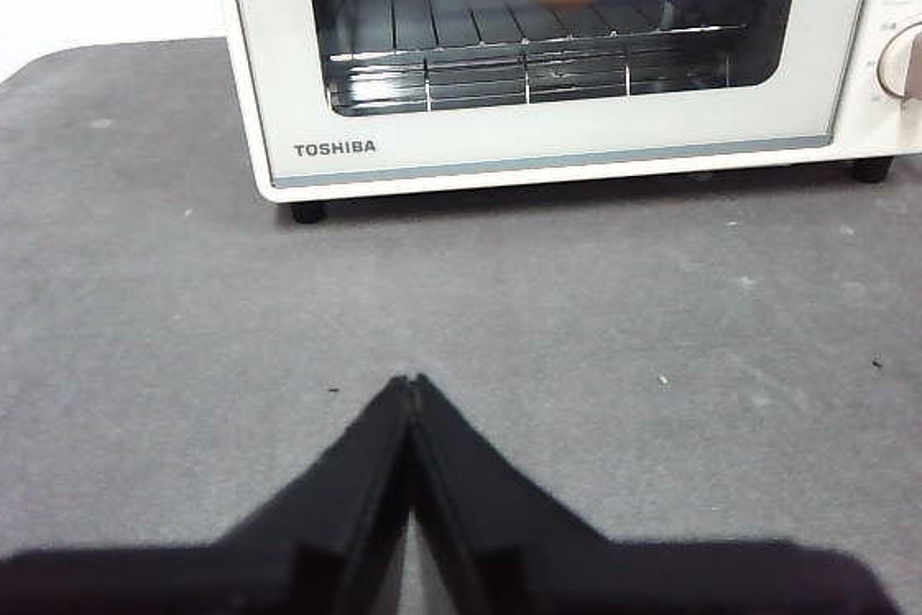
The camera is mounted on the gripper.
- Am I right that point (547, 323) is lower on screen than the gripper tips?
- no
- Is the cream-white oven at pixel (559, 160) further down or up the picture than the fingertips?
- up
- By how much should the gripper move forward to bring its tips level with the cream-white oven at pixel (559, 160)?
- around 27.7 cm
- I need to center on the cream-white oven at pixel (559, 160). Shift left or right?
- right
